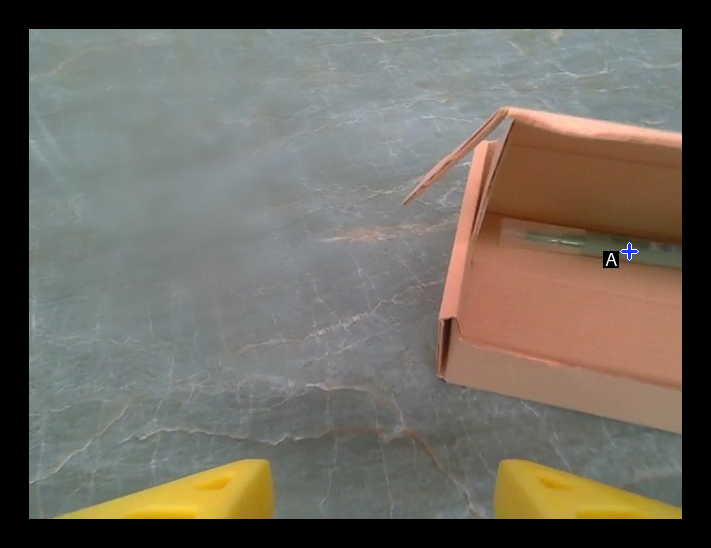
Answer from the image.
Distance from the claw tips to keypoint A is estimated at 17.6 cm.
